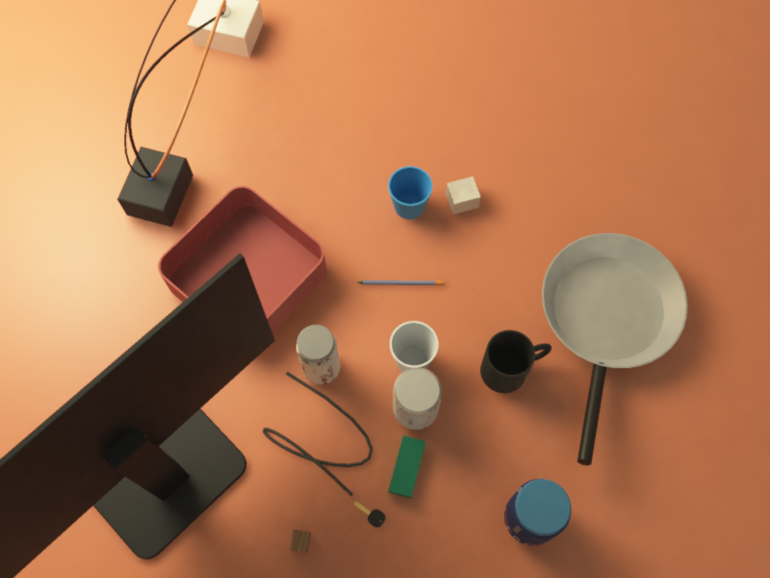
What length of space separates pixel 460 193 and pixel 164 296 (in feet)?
1.776

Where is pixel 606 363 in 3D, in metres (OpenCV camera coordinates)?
(0.359, 0.121, 1.454)

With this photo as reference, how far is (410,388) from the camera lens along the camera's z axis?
4.473 ft

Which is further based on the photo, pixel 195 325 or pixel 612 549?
pixel 612 549

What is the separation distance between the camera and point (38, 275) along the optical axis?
1554 millimetres

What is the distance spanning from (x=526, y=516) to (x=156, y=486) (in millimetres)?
542

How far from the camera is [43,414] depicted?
1.463 m

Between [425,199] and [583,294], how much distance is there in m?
0.314

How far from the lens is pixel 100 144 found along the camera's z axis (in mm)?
1649

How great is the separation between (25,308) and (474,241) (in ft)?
2.563

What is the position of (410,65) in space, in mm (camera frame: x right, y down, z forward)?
(49, -425, 1711)

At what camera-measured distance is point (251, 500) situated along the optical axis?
4.629ft

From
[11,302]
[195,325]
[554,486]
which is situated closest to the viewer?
[195,325]

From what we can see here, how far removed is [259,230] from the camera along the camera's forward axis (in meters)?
1.580

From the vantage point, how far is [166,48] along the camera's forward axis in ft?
5.666

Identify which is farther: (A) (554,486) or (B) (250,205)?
(B) (250,205)

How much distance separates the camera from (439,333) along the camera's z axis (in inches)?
59.52

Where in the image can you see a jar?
[537,512]
